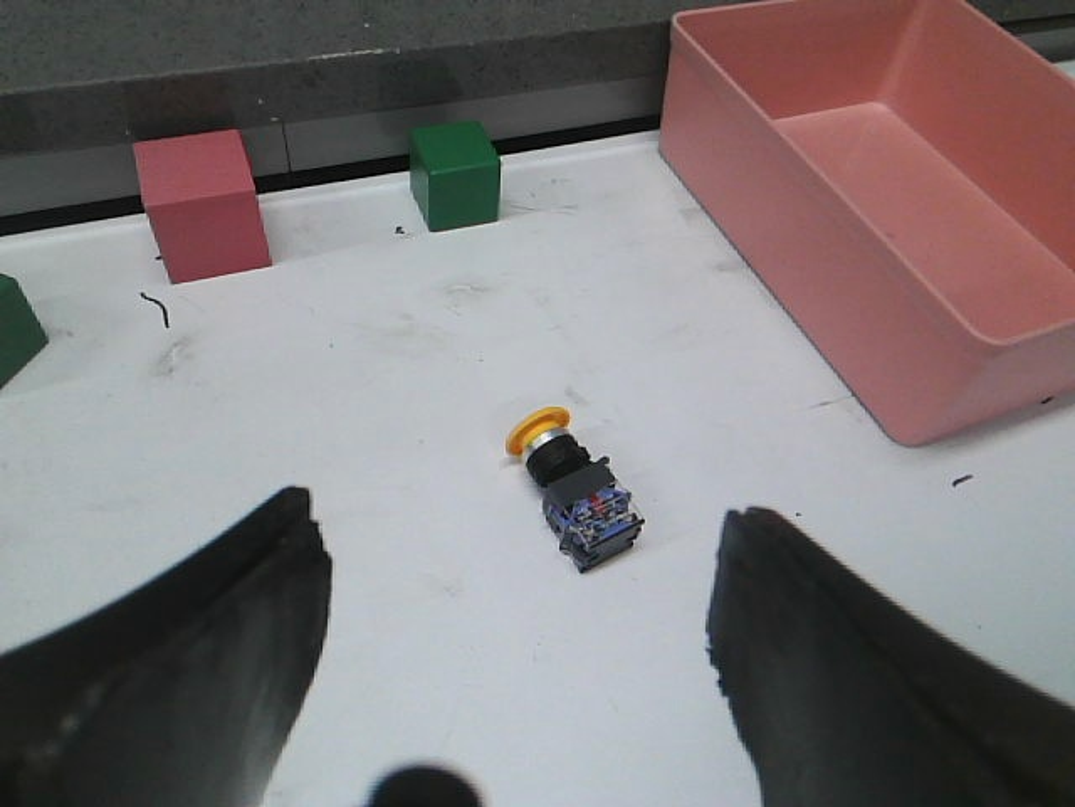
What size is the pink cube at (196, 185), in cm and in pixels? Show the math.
True span ≈ 8.1 cm
Edge pixels: (185, 136), (217, 274)
Span in pixels = √((217 - 185)² + (274 - 136)²) = 142 px
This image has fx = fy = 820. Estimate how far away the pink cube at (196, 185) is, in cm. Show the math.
Depth = focal length × true span / span in pixels = 820 × 8.1 / 142 = 46.8 cm
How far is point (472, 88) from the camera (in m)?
0.549
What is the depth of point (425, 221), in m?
0.549
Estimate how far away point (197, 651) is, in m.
0.077
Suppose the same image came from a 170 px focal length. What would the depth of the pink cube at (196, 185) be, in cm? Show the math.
Depth = focal length × true span / span in pixels = 170 × 8.1 / 142 = 9.7 cm
